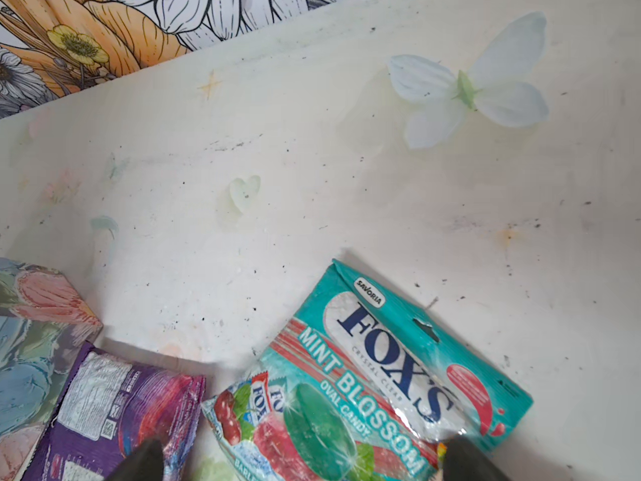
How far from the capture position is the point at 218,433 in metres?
0.211

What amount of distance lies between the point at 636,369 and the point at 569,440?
1.84 inches

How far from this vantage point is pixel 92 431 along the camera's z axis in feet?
0.820

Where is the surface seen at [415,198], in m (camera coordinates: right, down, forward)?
(0.065, -0.026, 0.242)

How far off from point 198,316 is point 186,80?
9.94 inches

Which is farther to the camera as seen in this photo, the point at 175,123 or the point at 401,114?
the point at 175,123

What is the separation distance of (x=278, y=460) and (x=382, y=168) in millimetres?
195

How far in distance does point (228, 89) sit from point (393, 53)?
166 mm

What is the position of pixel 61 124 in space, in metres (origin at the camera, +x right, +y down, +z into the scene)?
(-0.364, -0.150, 0.465)

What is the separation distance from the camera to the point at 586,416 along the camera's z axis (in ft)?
0.571

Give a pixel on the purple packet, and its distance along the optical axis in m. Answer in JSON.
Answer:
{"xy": [113, 430], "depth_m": 0.244}

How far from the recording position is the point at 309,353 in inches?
7.99

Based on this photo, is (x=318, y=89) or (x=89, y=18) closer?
(x=318, y=89)

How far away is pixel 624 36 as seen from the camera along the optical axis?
0.734 feet

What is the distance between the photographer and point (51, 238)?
1.308 feet

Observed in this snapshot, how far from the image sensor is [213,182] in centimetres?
32.1

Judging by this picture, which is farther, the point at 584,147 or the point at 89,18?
the point at 89,18

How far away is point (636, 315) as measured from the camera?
0.180 m
